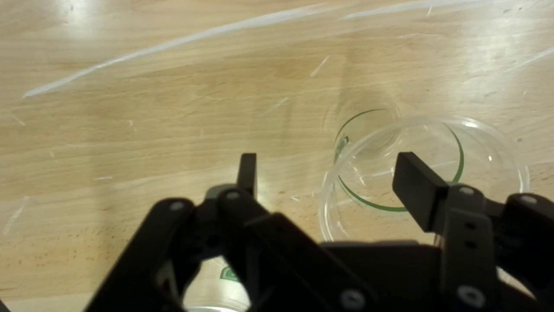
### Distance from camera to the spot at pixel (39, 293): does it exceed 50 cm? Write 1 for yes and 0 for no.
0

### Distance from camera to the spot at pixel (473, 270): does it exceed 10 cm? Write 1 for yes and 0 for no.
0

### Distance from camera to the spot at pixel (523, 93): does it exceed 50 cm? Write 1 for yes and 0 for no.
0

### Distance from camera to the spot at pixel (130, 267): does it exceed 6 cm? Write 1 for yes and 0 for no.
1

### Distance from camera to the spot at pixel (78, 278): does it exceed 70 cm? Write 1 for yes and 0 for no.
0

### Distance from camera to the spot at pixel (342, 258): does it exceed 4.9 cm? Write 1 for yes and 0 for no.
1

